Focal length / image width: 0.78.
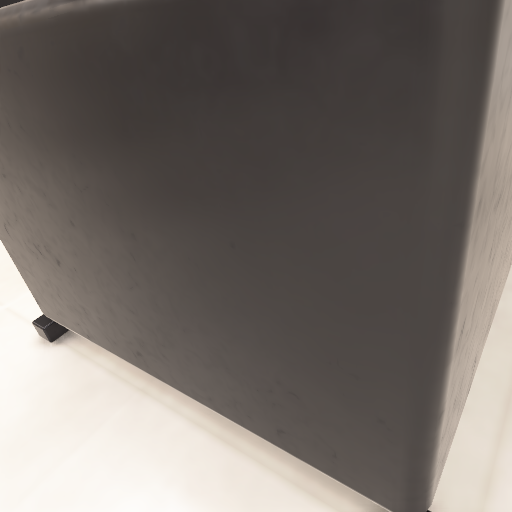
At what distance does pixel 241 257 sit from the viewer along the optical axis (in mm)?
407

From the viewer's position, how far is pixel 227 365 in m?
0.547

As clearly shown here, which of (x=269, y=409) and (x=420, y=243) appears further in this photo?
(x=269, y=409)

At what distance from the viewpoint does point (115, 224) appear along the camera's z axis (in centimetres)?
52.4

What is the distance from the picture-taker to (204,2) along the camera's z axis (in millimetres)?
282

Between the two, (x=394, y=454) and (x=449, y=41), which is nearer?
(x=449, y=41)

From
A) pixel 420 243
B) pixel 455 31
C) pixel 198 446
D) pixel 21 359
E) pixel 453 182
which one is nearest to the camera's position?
pixel 455 31

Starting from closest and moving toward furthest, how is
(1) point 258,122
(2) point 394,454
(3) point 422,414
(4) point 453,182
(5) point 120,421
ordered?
(4) point 453,182 < (1) point 258,122 < (3) point 422,414 < (2) point 394,454 < (5) point 120,421

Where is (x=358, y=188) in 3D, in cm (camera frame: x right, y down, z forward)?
(7.3, -4.8, 28.8)

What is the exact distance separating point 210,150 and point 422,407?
0.301m

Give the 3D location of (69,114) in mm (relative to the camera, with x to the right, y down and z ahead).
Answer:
(-208, -158, 453)

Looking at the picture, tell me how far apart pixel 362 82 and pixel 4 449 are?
865 millimetres

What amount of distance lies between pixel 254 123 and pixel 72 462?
0.685 m

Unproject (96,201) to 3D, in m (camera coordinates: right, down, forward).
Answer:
(-0.205, -0.070, 0.521)

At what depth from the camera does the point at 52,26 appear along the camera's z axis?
0.391m

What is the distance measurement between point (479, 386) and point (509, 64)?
60.5 cm

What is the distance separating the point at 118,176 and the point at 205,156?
5.87 inches

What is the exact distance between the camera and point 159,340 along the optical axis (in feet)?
2.091

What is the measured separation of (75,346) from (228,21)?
88.1cm

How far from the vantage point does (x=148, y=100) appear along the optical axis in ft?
1.203

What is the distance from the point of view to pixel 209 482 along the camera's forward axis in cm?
63.9

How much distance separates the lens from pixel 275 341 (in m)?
0.449

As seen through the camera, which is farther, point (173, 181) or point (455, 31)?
point (173, 181)
